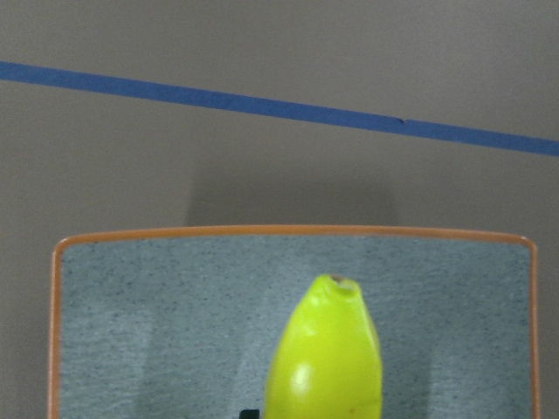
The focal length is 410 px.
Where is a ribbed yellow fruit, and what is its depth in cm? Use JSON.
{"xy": [325, 374], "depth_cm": 12.9}
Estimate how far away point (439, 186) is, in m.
0.251
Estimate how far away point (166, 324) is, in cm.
17.7
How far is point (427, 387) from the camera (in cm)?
19.3
